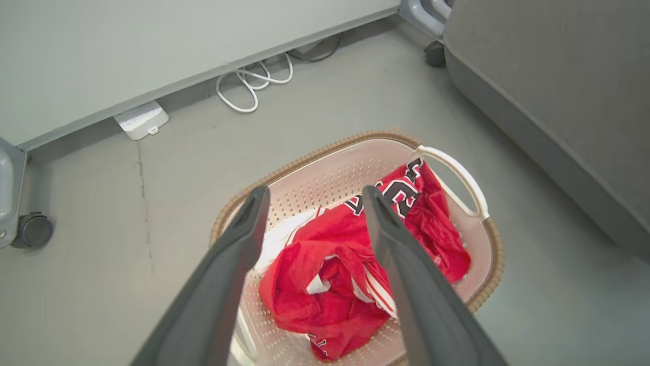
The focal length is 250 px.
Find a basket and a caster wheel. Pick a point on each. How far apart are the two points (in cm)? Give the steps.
Basket: pixel (326, 177), depth ≈ 35.7 cm
Caster wheel: pixel (434, 51), depth ≈ 61.1 cm
Gap in the image plane ≈ 41.4 cm
Depth gap = 61.1 − 35.7 = 25.4 cm
Distance = √(gap in the image plane² + depth gap²) = √(41.4² + 25.4²) = 48.6 cm
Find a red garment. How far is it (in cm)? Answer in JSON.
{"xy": [326, 260], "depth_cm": 29.6}
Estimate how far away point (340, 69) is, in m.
0.640
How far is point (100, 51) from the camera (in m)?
0.406
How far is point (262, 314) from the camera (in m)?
0.299
